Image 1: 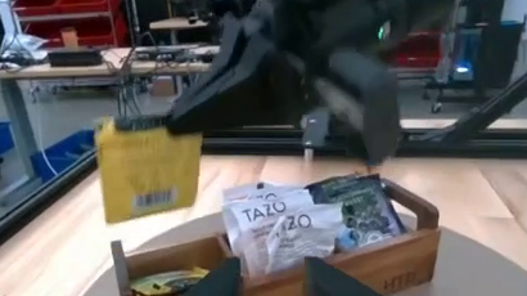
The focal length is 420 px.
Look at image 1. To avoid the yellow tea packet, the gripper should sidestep right.
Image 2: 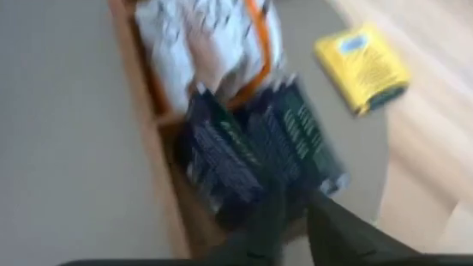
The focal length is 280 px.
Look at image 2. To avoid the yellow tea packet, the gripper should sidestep left.
